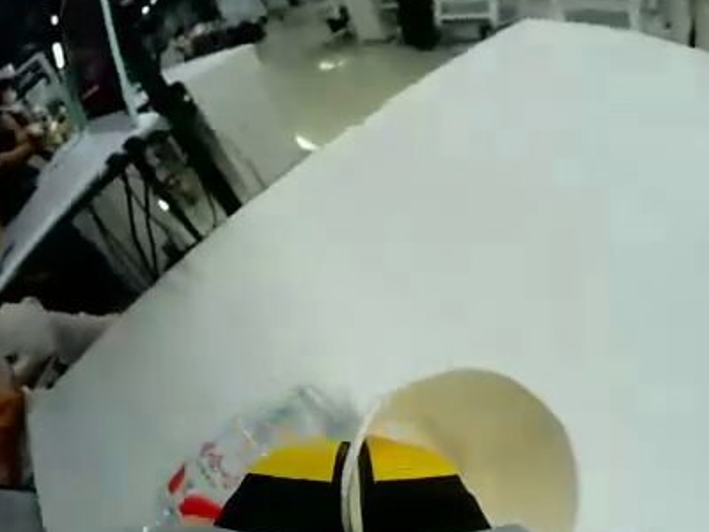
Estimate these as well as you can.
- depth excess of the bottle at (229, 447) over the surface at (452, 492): 99 millimetres
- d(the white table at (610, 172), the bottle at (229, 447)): 380 millimetres
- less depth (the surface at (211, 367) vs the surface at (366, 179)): The surface at (211, 367)
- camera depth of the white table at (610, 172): 292 millimetres
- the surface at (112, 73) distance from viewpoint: 289 millimetres
